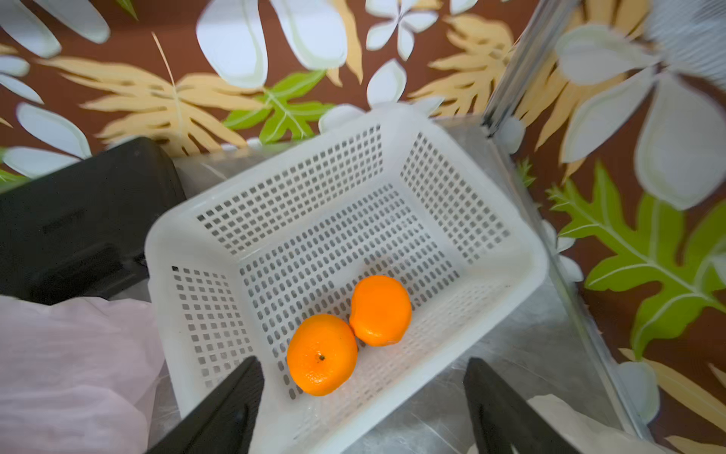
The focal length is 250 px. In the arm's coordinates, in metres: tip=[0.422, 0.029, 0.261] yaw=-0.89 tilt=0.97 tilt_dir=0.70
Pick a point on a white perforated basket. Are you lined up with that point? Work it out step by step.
White perforated basket: at (299, 188)
Spot straight below the gripper: (367, 376)
Error right in the picture: about -0.089 m
Error up in the picture: about 0.202 m
Picture right, in the arm's axes = (cos(yaw), sin(yaw)) = (cos(-0.89), sin(-0.89)) = (0.629, -0.777)
Picture up, in the arm's axes = (-sin(yaw), cos(yaw)) = (0.777, 0.629)
Move = error right * picture right + error up * picture up = -0.089 * (0.629, -0.777) + 0.202 * (0.777, 0.629) = (0.101, 0.196) m
New position = tip + move = (0.422, 0.029) + (0.101, 0.196) = (0.523, 0.225) m
Distance to move = sqrt(0.101^2 + 0.196^2) = 0.220 m
Lined up (within 0.02 m)? 0.220 >= 0.02, so no
